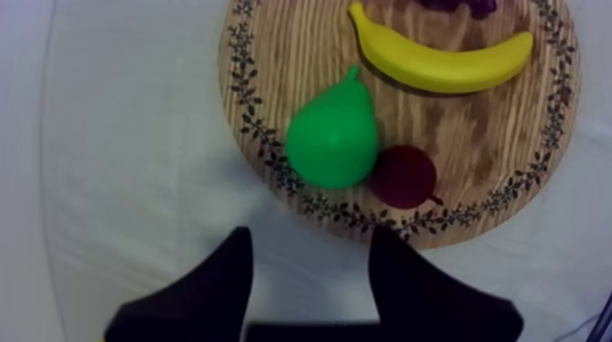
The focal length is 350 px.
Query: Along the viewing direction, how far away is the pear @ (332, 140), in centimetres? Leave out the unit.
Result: 24.9
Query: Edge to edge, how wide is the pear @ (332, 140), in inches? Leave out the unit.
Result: 3.0
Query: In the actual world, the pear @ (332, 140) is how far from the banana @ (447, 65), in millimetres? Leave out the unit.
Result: 105
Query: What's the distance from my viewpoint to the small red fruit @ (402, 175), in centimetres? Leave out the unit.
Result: 26.0
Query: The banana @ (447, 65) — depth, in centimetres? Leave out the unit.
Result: 24.1
